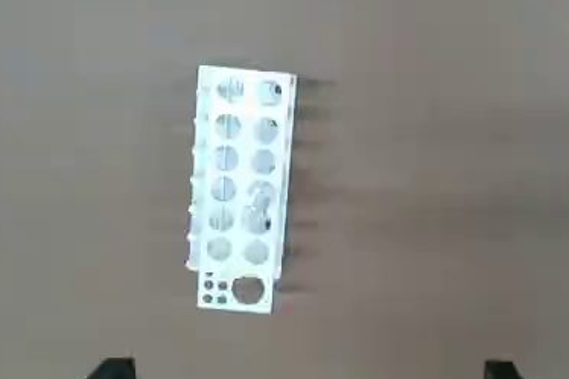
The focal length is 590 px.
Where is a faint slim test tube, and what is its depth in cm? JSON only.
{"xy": [256, 206], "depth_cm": 53.4}
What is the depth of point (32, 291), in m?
0.645
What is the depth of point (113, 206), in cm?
63.0
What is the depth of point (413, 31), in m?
0.603
